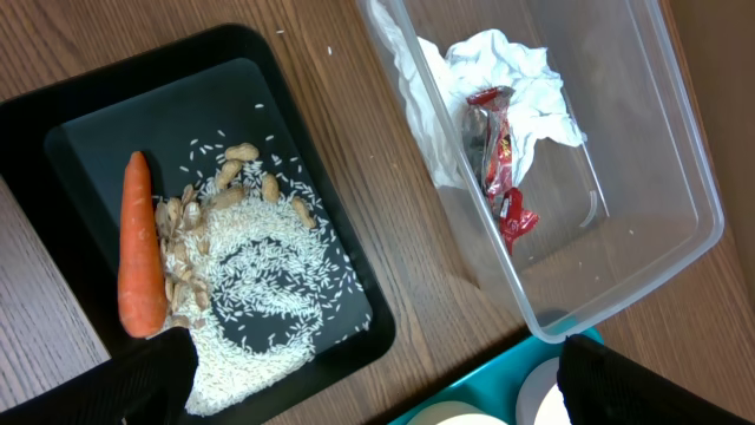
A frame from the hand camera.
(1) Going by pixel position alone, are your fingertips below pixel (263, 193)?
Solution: Yes.
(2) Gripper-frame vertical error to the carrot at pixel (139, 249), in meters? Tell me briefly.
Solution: Move 0.071 m down.
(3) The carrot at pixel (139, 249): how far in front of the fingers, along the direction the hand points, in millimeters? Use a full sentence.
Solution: The fingertips would draw even with the carrot at pixel (139, 249) after a forward move of 162 mm.
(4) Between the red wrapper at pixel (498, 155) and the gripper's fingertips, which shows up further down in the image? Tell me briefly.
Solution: In the image, the gripper's fingertips appear further down.
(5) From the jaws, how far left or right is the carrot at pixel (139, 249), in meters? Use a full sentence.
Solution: Compared with the fingertips, the carrot at pixel (139, 249) sits off to the side by 0.171 m left.
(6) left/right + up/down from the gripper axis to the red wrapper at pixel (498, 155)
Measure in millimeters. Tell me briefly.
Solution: You'd move 95 mm right and 20 mm down.
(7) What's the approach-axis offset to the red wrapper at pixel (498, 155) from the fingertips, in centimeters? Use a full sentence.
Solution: In the pointing direction, the distance still to close between the jaws and the red wrapper at pixel (498, 155) is 22.4 cm.
